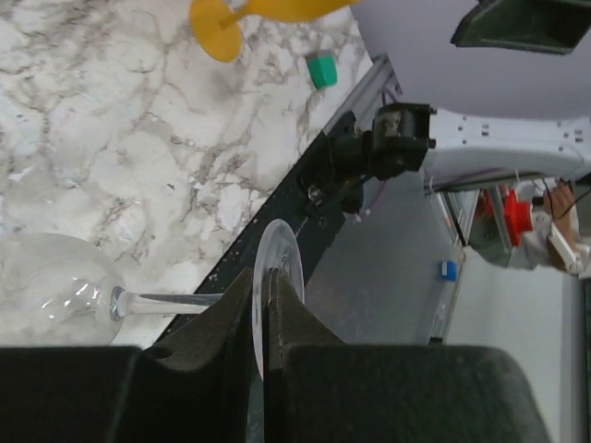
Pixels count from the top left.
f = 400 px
front-most of the surface at (x=548, y=302), the surface at (x=561, y=267) - The surface at (x=561, y=267)
closer to camera (the surface at (x=485, y=82) vs the surface at (x=531, y=154)) - The surface at (x=531, y=154)
farther item, the surface at (x=391, y=53) vs the surface at (x=324, y=54) - The surface at (x=391, y=53)
spatial distance the surface at (x=531, y=154) to the surface at (x=548, y=302) - 225.6 centimeters
the surface at (x=489, y=113) depth value - 76.9 centimeters
3D distance between the surface at (x=324, y=54) and the surface at (x=561, y=267) - 132.6 centimeters
